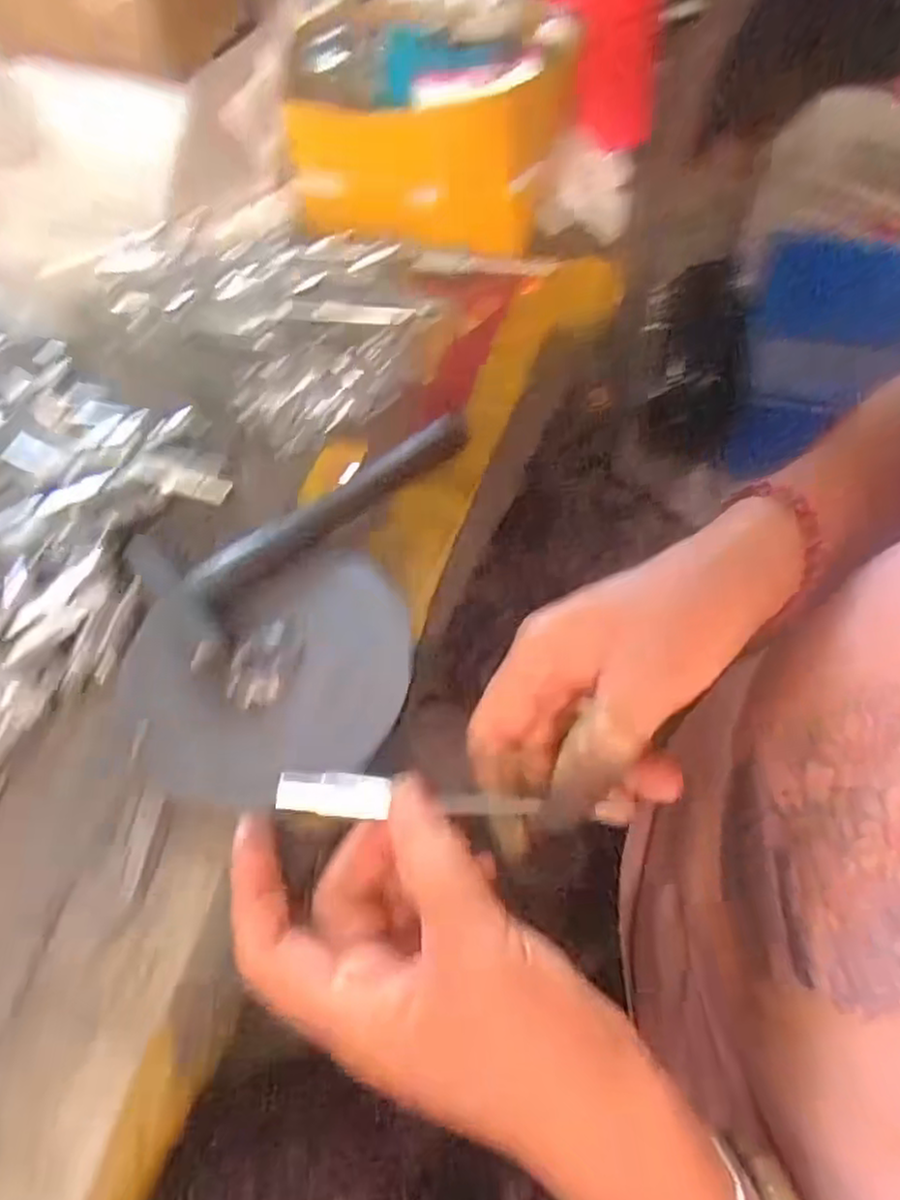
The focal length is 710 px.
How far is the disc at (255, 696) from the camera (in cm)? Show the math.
Edge pixels: (117, 680), (410, 680)
Physical size ~ 12.9 cm
Size in pixels = 410 - 117 = 293 px
Depth = focal length * physical size / size in pixels = 710 * 12.9 / 293 = 31.3 cm
